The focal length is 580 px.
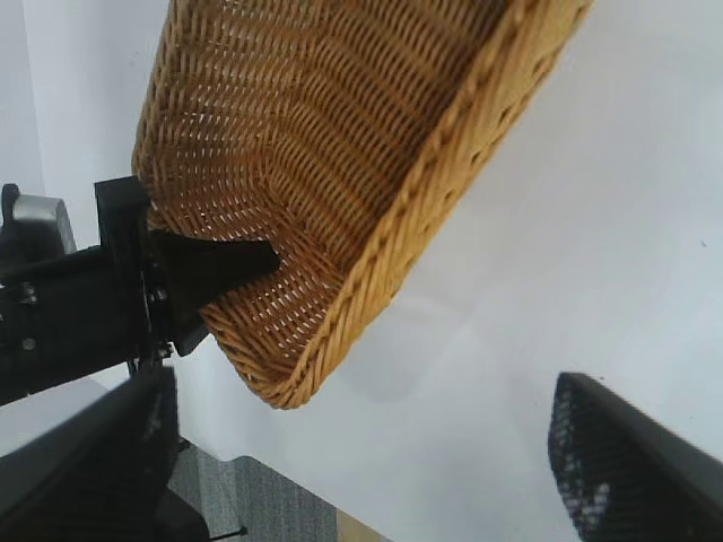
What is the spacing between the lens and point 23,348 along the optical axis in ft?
0.811

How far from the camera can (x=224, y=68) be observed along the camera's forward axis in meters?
0.331

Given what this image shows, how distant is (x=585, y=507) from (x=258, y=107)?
0.307 m

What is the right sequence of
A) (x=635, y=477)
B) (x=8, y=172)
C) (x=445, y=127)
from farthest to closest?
(x=8, y=172) > (x=445, y=127) > (x=635, y=477)

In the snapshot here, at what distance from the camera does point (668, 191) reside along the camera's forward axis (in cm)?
22.5

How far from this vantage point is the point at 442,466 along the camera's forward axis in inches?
13.12

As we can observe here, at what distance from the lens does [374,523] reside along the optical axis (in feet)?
1.259

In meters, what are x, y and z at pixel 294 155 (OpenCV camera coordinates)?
(-0.045, -0.068, 0.367)

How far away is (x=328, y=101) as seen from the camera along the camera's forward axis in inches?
13.38

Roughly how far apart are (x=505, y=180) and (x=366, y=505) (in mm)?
241

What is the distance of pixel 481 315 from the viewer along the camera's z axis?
0.965 feet

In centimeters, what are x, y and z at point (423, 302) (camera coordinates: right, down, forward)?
(3.3, 2.2, 31.9)

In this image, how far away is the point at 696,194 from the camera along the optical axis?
0.219 metres

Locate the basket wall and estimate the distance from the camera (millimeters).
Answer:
(429,192), 211 millimeters

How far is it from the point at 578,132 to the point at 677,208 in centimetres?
5.0

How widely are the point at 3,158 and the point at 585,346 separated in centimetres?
74.9

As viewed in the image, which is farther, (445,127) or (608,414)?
(445,127)

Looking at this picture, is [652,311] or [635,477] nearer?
[635,477]
